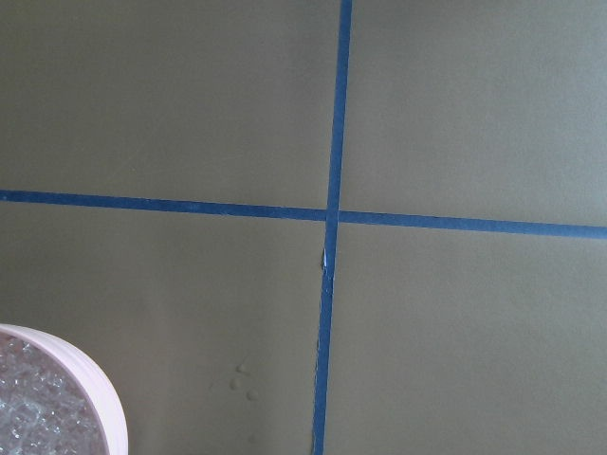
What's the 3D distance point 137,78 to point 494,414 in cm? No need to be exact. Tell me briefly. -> Around 42 cm.
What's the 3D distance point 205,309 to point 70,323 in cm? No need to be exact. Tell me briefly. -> Around 12 cm.
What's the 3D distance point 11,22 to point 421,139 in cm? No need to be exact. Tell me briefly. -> Around 39 cm.
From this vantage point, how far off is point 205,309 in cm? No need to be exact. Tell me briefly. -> 37 cm or so.
